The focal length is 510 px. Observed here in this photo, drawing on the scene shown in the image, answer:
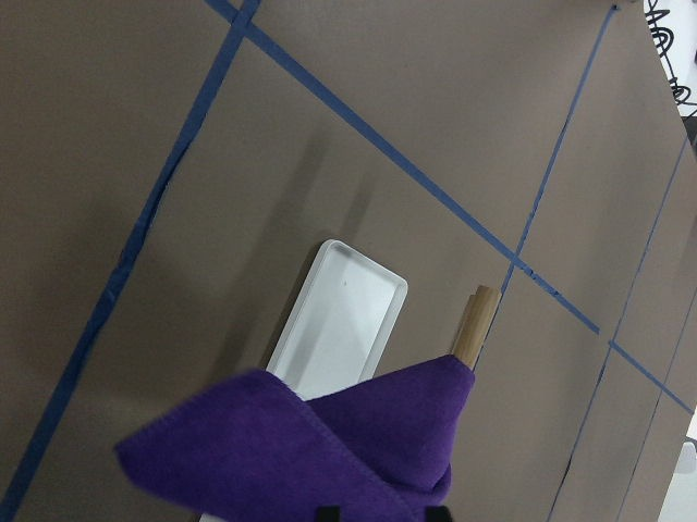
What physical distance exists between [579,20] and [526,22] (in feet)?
0.380

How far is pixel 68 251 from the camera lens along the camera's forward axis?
27.1 centimetres

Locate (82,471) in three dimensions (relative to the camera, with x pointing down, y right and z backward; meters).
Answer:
(0.123, -0.158, -0.299)

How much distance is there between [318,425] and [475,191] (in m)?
0.345

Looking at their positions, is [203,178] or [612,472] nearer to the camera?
[203,178]

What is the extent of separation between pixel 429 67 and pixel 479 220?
167mm

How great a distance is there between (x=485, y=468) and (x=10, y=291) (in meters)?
0.567

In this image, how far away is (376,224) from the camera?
1.390 feet

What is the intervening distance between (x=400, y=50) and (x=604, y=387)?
73.1cm

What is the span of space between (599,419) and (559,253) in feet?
1.317

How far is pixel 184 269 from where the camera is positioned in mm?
318

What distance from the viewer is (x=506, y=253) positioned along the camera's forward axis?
57.3cm

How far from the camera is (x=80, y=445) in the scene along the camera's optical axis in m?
0.295

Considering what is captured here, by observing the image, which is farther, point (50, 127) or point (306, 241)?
point (306, 241)

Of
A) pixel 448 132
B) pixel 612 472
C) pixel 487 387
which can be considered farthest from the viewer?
pixel 612 472

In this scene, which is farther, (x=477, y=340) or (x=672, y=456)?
(x=672, y=456)

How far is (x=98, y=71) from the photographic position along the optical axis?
264 millimetres

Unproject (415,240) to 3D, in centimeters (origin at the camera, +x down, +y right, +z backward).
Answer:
(-2.1, 6.1, -46.2)

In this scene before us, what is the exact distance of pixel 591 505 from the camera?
0.962 meters

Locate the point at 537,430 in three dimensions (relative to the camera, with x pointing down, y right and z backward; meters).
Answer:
(0.237, 0.268, -0.721)

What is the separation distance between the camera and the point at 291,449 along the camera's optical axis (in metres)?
0.223

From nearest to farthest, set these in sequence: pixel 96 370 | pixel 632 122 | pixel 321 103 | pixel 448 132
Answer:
pixel 96 370 → pixel 321 103 → pixel 448 132 → pixel 632 122

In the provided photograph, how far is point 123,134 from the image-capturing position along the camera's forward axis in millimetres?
278
